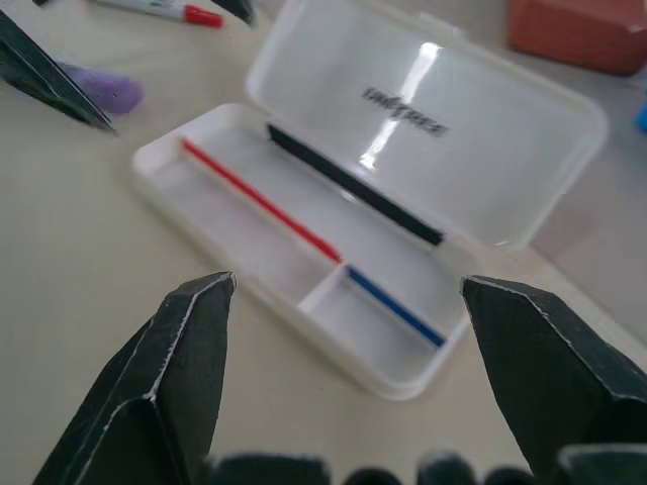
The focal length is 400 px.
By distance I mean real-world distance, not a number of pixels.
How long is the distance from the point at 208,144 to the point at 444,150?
0.14 metres

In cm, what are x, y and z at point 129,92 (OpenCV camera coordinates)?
(-12.7, -10.1, 26.4)

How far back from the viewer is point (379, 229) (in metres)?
0.22

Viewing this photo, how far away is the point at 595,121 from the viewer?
0.602ft

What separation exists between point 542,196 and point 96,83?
27.6 cm

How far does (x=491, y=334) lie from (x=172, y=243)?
0.17 m

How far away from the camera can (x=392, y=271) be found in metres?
0.20

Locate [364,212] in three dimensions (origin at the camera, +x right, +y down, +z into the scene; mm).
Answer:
(25, -17, 226)

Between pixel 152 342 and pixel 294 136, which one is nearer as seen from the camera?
pixel 152 342

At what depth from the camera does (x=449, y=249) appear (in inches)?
8.60

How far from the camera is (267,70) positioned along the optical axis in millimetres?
248

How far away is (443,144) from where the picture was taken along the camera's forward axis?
210 millimetres

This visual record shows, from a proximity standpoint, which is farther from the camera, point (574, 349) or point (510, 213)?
point (510, 213)

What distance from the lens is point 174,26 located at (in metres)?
0.34

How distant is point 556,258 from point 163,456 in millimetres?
232

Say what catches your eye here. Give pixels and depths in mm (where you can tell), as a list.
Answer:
- red marker [162, 9]
- highlighter [100, 90]: 258 mm
- case [374, 202]: 222 mm

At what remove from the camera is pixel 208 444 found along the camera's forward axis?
7.5 cm

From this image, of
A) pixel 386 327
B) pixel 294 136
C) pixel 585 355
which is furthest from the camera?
pixel 294 136
